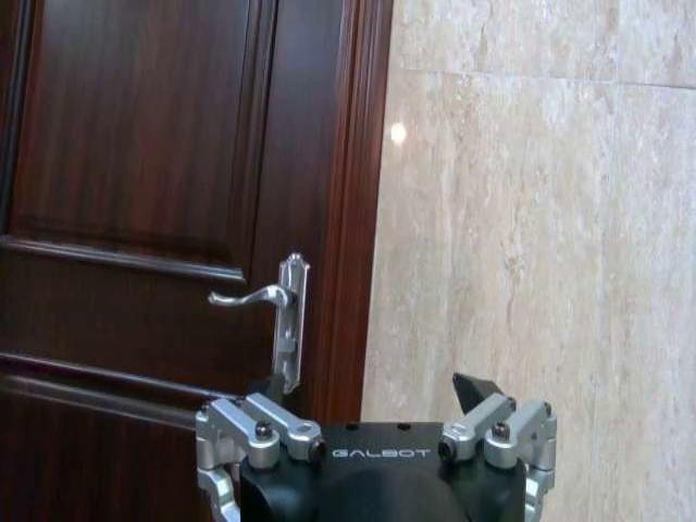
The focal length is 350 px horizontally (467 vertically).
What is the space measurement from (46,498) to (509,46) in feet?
2.652

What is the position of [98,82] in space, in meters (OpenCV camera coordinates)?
(-0.417, -0.226, 0.575)

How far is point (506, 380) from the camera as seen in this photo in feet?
1.250

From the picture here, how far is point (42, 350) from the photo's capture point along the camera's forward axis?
556 mm

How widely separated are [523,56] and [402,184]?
0.173m

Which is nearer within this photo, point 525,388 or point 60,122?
point 525,388

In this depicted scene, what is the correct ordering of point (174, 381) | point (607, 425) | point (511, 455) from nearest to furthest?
point (511, 455) < point (607, 425) < point (174, 381)

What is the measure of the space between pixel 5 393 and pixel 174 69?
1.539 ft

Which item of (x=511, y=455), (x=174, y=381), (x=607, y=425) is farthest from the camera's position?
(x=174, y=381)

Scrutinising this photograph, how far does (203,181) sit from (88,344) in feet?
0.867

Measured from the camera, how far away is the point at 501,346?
38.3 cm

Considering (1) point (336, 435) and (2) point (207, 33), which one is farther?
(2) point (207, 33)

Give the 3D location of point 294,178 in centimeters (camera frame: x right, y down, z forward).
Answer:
(-8.7, -9.7, 52.1)

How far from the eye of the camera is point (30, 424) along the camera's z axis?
0.551m

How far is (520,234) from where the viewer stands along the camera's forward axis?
388 millimetres

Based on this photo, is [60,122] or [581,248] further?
[60,122]

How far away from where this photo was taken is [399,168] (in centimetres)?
40.7

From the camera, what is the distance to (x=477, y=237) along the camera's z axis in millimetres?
393

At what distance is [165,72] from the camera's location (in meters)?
0.561

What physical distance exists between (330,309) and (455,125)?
0.211 metres

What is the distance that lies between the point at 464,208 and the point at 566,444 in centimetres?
21.4

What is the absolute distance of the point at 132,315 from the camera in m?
0.540

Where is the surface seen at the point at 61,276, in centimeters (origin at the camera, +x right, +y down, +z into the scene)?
(-46.5, 1.2, 55.9)
